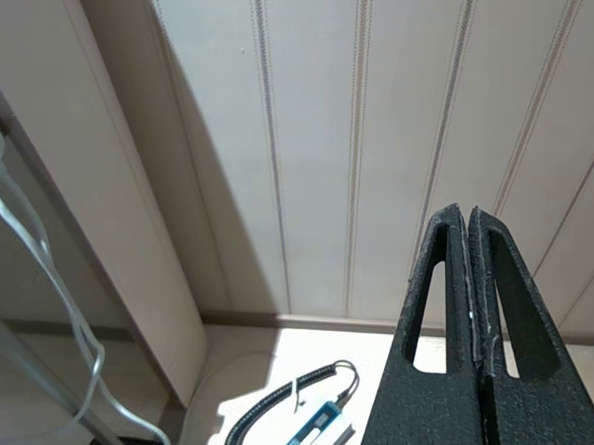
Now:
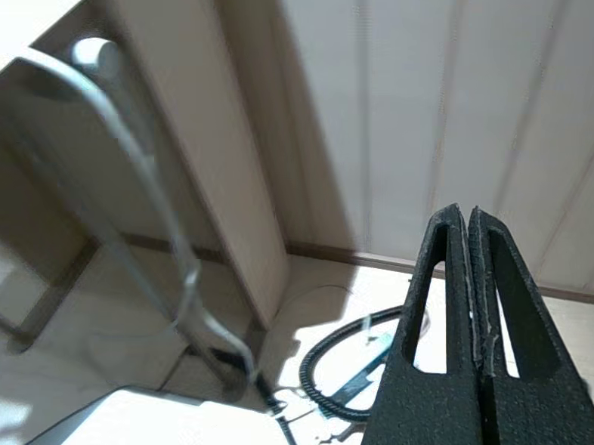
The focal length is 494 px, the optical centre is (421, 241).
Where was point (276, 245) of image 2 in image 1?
[191, 315]
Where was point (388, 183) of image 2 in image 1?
[305, 243]
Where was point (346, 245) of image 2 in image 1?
[267, 309]
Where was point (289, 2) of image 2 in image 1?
[190, 75]
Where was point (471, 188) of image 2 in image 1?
[390, 244]
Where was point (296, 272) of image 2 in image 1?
[215, 342]
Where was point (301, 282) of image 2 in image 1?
[221, 353]
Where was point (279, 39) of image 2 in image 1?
[182, 111]
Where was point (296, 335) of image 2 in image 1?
[219, 409]
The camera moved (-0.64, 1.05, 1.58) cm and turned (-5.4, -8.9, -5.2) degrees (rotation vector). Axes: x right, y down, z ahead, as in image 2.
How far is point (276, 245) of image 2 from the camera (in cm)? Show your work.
Match in image 1: (191, 315)
Lens distortion: small
Without the rotation = (191, 315) rotated by (5.4, 8.9, 5.2) degrees = (277, 249)
Disparity in y = 249 - 245 = 4 px, too small to triangulate
Estimated depth ≈ 102.8 cm
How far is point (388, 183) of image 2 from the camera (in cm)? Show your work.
Match in image 1: (305, 243)
Lens distortion: small
Without the rotation = (305, 243) rotated by (5.4, 8.9, 5.2) degrees = (386, 190)
Disparity in y = 190 - 183 = 7 px, too small to triangulate
Estimated depth ≈ 90.1 cm
